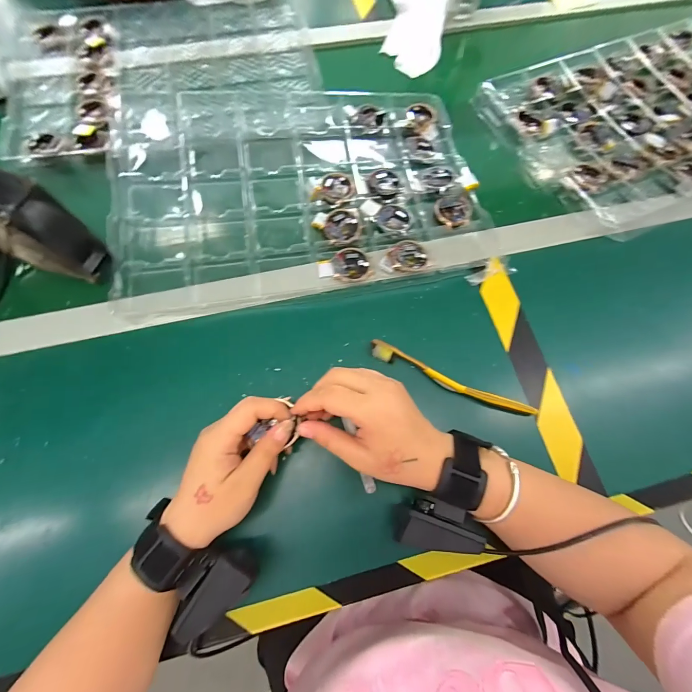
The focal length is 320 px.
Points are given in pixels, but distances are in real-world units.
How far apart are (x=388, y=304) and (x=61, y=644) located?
389mm

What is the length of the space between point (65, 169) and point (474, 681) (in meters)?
0.683

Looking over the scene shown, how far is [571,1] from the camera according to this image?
1.899ft

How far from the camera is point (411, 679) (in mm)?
199

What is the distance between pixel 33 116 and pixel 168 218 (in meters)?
0.297

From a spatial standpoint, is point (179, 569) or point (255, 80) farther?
point (255, 80)

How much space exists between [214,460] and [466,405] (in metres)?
0.249

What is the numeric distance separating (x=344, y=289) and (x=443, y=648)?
0.313 m

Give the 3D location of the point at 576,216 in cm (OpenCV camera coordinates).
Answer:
(31.0, -17.4, 42.7)

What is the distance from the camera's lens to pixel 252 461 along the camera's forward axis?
24.8cm

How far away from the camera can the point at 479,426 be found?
1.088 feet

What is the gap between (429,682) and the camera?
0.638 feet

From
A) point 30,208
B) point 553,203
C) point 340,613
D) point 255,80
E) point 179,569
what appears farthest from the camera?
point 255,80

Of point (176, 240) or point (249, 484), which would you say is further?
point (176, 240)

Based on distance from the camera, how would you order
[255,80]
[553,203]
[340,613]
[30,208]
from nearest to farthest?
[30,208] → [340,613] → [553,203] → [255,80]

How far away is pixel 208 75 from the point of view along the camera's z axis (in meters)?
0.480

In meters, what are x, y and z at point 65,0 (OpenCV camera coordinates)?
(-0.511, -0.630, 0.579)

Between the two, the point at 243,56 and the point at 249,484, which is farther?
the point at 243,56

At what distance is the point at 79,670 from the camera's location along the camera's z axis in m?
0.223

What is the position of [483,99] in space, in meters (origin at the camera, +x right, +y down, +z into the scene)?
(0.203, -0.364, 0.470)

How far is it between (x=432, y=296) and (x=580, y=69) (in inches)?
19.14

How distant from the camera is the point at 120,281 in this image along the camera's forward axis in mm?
355

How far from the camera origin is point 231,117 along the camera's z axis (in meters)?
0.437
